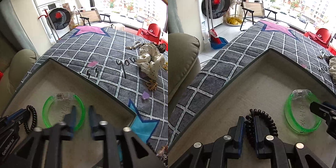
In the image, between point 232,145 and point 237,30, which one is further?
point 237,30

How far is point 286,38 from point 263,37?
9.0cm

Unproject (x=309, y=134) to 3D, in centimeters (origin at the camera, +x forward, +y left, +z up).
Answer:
(12.3, -9.5, -8.0)

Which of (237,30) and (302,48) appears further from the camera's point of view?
(237,30)

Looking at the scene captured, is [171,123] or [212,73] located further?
[212,73]

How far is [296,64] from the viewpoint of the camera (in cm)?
16.9

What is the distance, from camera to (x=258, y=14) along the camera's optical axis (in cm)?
126.9

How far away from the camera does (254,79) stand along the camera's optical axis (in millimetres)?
165

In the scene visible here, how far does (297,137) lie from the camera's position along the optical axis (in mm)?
119

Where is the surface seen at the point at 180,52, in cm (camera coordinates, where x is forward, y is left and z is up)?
(28.7, 27.0, 13.0)

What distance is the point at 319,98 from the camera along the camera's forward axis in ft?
0.524

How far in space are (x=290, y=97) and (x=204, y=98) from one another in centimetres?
14.0

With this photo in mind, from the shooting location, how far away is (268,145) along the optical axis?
6.6 centimetres

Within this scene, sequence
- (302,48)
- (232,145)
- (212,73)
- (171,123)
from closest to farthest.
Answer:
(232,145) → (171,123) → (212,73) → (302,48)

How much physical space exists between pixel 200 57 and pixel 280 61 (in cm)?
107.0

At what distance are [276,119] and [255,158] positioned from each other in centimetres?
6.4

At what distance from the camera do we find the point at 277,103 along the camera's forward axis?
14.8cm

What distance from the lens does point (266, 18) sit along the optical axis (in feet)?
4.398

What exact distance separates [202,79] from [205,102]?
4.5 centimetres

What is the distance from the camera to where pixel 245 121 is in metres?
0.118

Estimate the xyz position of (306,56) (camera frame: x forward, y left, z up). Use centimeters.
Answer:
(26.1, -17.0, 9.0)

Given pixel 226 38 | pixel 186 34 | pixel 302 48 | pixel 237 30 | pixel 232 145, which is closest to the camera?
pixel 232 145

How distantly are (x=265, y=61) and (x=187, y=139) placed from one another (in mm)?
175
